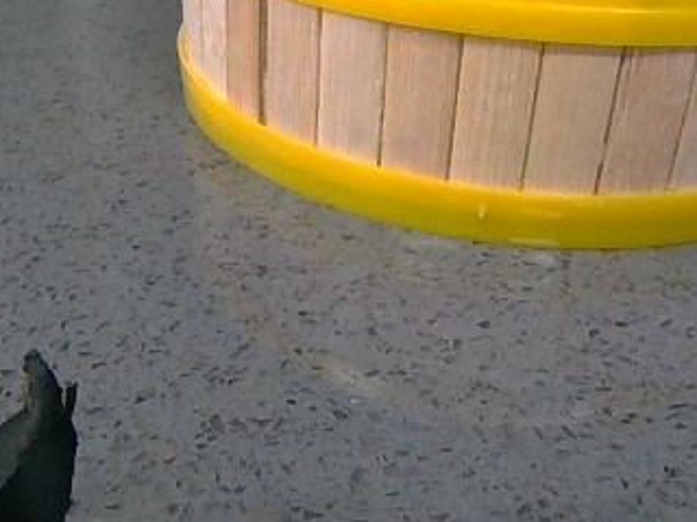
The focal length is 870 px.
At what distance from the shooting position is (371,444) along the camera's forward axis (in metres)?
0.157

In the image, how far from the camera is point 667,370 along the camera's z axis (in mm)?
178

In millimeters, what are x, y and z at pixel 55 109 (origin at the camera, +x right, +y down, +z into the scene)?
(-92, -48, 272)

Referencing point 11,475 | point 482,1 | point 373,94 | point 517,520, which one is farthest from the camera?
point 373,94

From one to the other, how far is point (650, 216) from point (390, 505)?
0.345ft

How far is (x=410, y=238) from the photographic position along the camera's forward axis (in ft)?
0.713

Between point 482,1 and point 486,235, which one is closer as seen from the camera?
point 482,1

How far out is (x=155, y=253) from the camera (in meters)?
0.207

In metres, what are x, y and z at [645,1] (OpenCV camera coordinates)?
(0.063, -0.055, 0.181)

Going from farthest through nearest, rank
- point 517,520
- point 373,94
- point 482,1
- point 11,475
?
point 373,94 → point 482,1 → point 517,520 → point 11,475

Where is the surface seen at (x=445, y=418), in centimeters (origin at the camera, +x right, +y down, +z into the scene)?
(1.8, 3.0, 16.4)

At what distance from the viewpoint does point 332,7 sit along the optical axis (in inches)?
7.75

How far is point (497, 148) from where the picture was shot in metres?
0.201

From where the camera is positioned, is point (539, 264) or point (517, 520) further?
point (539, 264)

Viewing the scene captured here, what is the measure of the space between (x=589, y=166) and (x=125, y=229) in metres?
0.113

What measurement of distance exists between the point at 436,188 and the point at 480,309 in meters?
0.034

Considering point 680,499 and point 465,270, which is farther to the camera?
point 465,270

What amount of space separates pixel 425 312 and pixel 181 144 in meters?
0.103

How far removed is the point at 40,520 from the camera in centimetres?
9.0

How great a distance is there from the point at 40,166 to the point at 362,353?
11.6cm

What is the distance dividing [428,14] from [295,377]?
0.083m

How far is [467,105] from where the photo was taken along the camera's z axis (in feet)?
0.647

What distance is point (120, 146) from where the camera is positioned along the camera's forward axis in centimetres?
25.2
